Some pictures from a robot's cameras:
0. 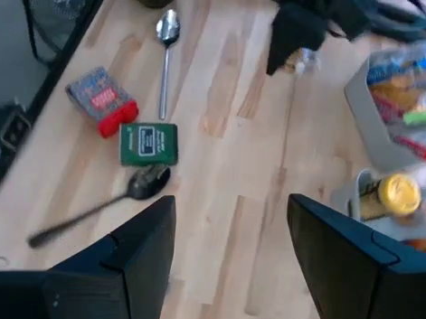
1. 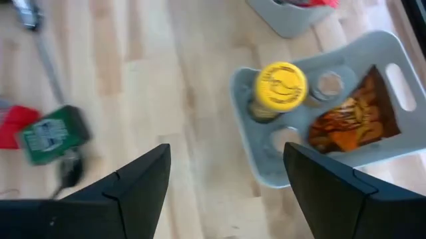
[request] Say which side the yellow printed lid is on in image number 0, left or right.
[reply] Right
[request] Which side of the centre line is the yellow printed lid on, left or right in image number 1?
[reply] Right
